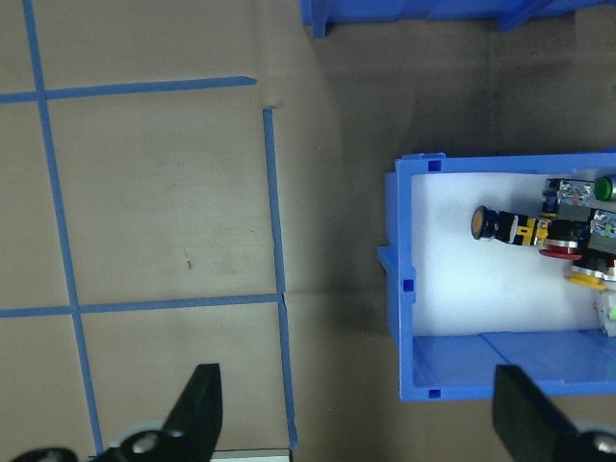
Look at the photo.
camera to the point at 4,279 distance pls
Measure in centimetres. No need to be exact.
48
In this photo, does the point at 111,293 lie less than 20 cm from the point the shot was taken from? (Y/N)
N
Measure how far the point at 409,126 and the point at 421,424 are from each other. Measure in centimetres. No need to be exact.
34
